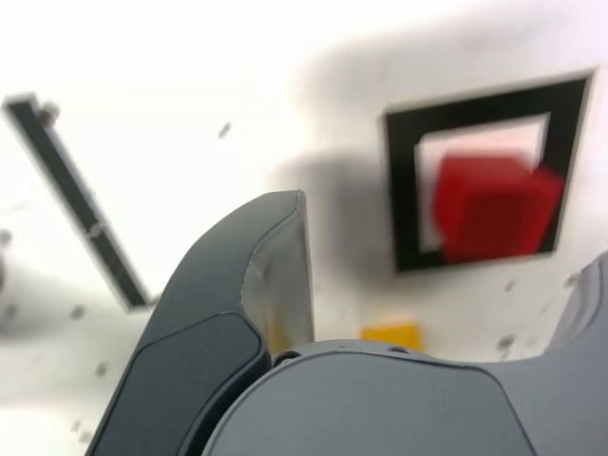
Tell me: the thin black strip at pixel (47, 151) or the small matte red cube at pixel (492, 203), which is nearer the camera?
The small matte red cube, I think.
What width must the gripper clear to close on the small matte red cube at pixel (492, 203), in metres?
0.055 m or so.
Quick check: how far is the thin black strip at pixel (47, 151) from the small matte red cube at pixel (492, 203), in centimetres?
Straight line: 23.0 cm.
